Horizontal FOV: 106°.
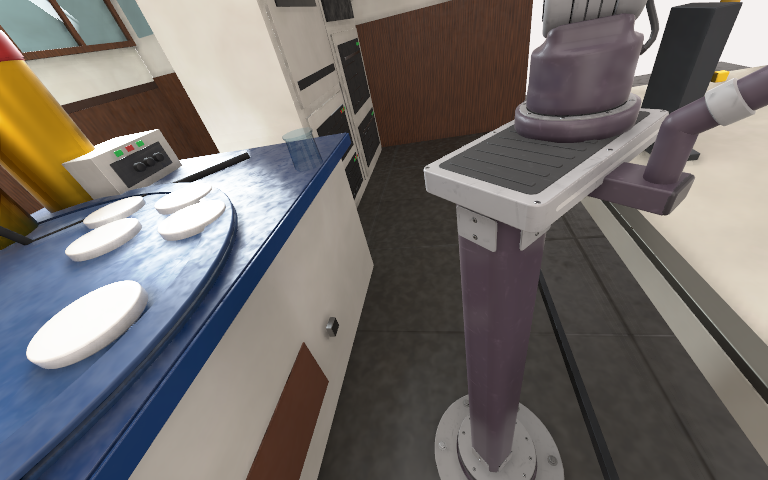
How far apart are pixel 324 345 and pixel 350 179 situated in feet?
4.595

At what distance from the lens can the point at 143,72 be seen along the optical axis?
3206 mm

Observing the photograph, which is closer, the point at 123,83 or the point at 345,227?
the point at 345,227

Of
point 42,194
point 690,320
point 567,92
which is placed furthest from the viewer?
point 42,194

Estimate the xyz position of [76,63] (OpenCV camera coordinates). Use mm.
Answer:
(-2779, -1595, 2630)

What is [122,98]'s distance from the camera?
115.60 inches

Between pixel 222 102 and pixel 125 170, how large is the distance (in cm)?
63.4

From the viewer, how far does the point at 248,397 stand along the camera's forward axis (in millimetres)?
647

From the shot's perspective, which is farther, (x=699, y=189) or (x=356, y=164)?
(x=356, y=164)

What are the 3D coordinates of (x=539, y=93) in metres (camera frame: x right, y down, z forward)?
(0.176, -0.165, 0.328)

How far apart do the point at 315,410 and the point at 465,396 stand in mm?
510

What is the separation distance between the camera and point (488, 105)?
2896 mm

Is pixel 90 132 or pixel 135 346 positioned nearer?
pixel 135 346

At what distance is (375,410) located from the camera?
3.558 ft

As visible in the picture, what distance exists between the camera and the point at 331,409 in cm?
103.4

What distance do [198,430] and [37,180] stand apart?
1176mm

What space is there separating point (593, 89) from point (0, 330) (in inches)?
41.39

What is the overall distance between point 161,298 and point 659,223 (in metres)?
0.867

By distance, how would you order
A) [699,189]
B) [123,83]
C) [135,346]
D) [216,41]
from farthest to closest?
1. [123,83]
2. [216,41]
3. [699,189]
4. [135,346]

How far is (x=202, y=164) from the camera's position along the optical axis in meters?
1.303

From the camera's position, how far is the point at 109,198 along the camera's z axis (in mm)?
1090

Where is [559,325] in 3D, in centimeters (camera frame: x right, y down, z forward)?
(58.3, 28.4, 96.7)

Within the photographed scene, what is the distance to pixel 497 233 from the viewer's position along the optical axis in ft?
1.030
